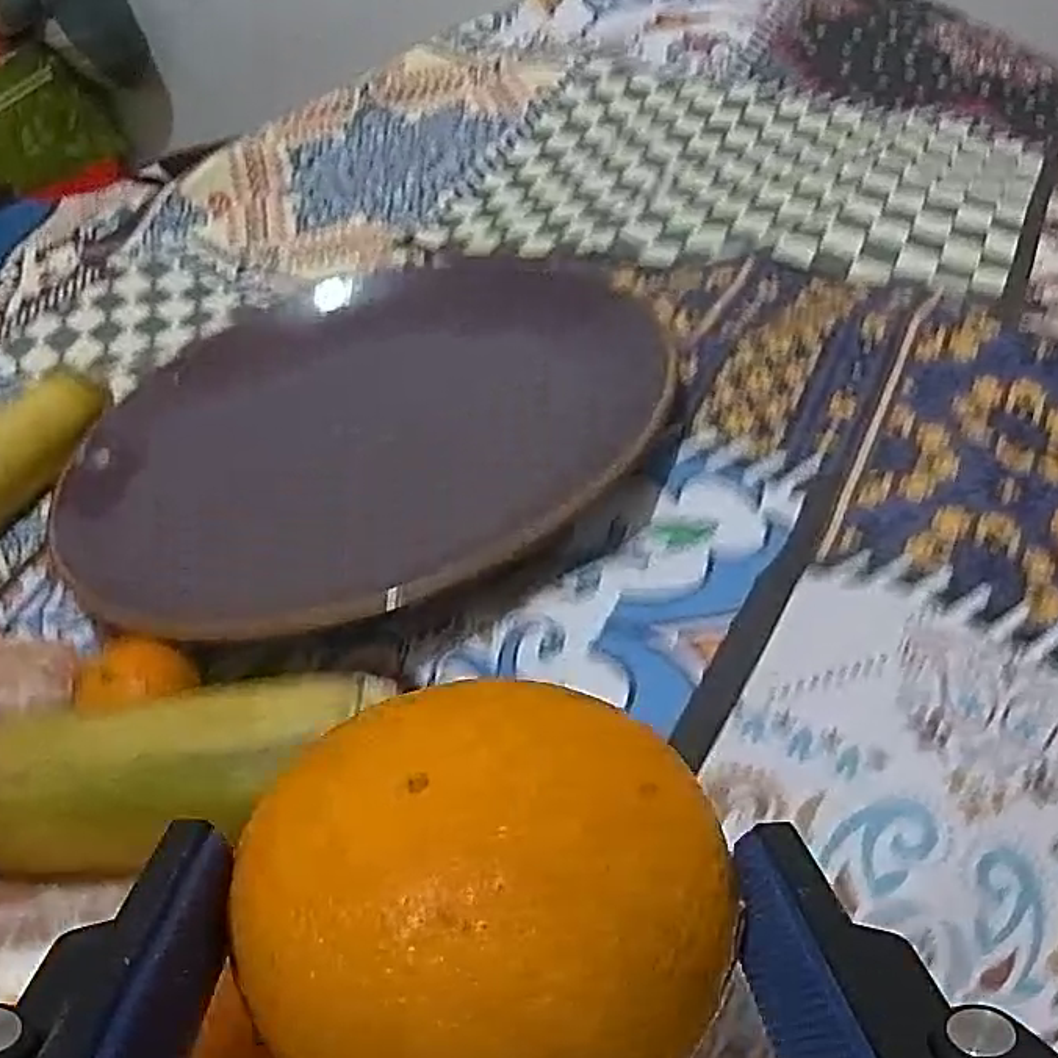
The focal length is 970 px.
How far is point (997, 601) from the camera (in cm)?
20.0
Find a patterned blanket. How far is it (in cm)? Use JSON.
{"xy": [1029, 567], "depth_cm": 20.7}
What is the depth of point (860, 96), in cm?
45.2
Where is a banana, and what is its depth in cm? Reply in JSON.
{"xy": [36, 794], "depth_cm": 18.3}
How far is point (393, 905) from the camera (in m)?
0.096
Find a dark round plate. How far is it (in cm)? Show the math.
Position in the image: (367, 446)
Endpoints: (58, 566), (659, 325)
Apparent size = sqrt((659 - 58)**2 + (566 - 325)**2) = 648 px
Physical size ~ 19.2 cm
Distance = focal length * physical size / apparent size = 970 * 19.2 / 648 = 28.7 cm
